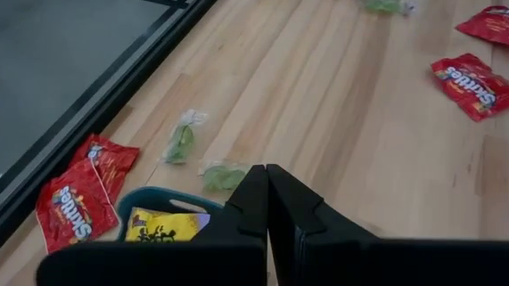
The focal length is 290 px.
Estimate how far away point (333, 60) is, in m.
0.371
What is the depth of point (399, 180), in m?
0.273
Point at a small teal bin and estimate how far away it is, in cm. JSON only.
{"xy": [152, 198], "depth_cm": 23.3}
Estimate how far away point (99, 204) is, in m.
0.285
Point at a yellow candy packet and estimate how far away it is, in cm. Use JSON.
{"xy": [154, 226], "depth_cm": 21.7}
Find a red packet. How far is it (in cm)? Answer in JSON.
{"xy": [480, 91], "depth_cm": 30.7}
